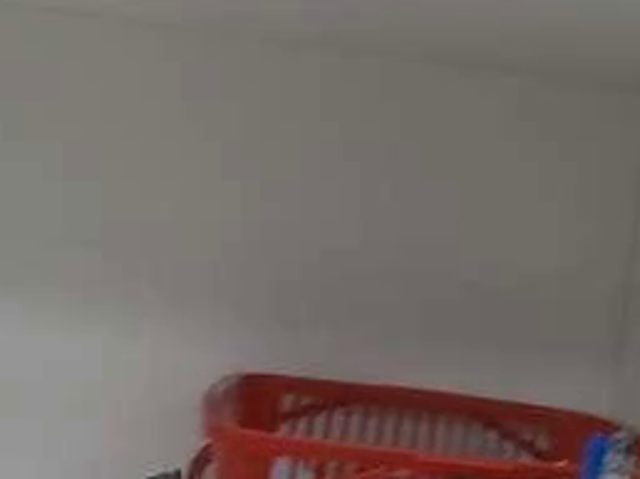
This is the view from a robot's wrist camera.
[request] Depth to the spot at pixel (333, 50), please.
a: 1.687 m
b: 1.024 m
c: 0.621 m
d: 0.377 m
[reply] c
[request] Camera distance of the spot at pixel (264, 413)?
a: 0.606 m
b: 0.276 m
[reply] a
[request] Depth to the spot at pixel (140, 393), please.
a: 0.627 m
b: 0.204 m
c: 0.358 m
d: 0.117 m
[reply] a
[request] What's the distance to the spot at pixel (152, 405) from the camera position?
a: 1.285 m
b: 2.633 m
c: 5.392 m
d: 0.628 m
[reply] d
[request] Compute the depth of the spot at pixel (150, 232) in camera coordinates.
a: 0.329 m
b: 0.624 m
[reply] b
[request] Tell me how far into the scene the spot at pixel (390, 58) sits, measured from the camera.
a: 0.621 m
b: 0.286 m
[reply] a
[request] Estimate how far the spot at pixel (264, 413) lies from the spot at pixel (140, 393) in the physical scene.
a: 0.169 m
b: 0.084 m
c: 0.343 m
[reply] b
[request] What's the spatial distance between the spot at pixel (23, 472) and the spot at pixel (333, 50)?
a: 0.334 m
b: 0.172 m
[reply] a
